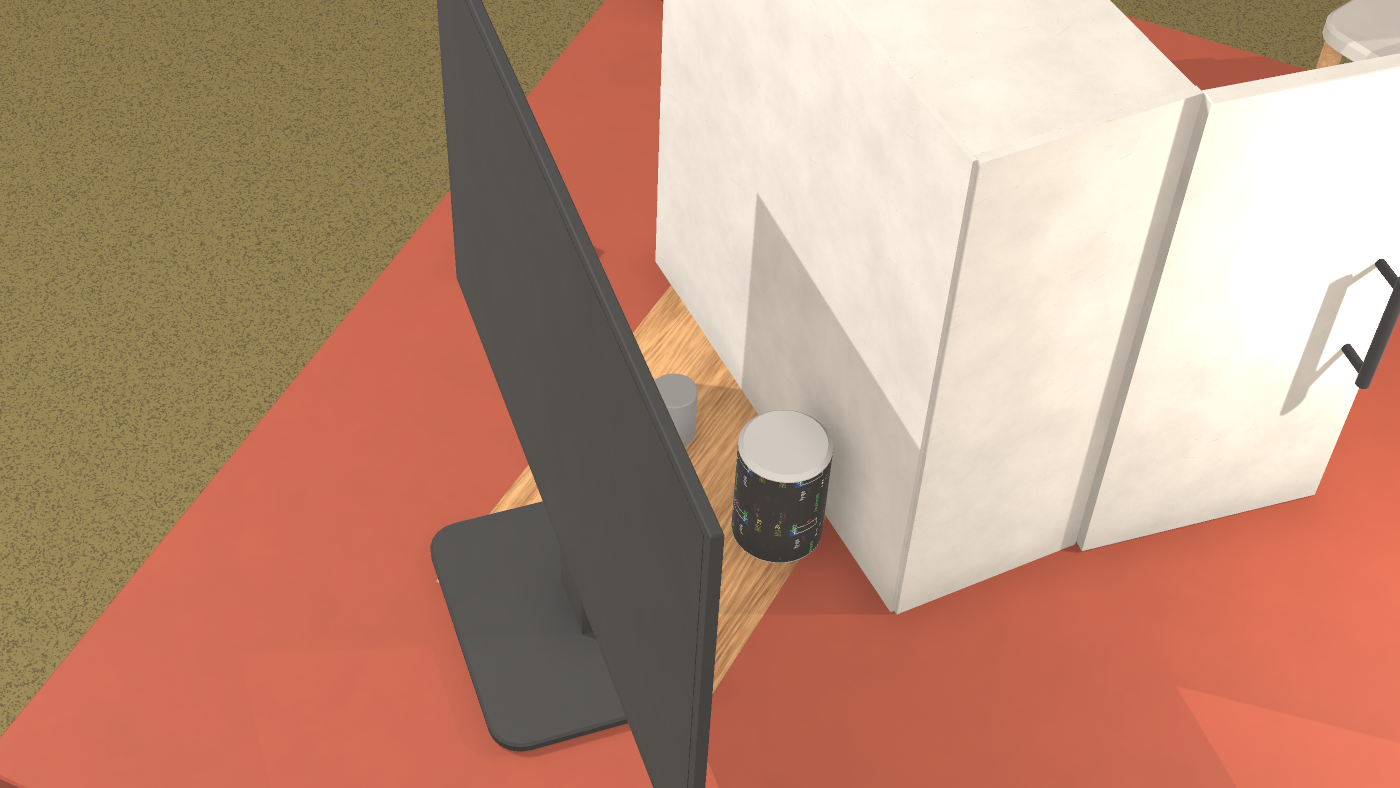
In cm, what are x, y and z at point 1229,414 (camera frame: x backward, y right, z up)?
(-157.5, 41.0, -1.6)

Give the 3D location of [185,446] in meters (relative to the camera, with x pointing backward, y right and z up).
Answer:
(-2.765, -0.699, -0.071)

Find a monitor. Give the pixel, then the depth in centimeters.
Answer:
[576,456], 137.2 centimeters

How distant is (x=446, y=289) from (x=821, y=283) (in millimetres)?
437

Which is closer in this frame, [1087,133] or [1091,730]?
[1087,133]

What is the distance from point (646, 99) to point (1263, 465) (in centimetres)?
72.0

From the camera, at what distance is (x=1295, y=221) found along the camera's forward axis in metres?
1.42

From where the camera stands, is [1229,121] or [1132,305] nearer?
[1229,121]

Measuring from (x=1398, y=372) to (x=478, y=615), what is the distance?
2.773ft

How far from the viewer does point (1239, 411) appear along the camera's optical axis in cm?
157.6

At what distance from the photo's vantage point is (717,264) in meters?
1.72

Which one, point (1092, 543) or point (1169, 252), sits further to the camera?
point (1092, 543)

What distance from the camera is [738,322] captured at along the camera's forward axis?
1.72m

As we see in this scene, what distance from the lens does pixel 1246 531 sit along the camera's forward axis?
1.68 m

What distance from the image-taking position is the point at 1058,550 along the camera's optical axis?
5.434ft

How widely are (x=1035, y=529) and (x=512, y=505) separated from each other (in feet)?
1.39

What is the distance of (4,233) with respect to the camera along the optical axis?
9.929 ft

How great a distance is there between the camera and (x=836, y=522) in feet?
5.43
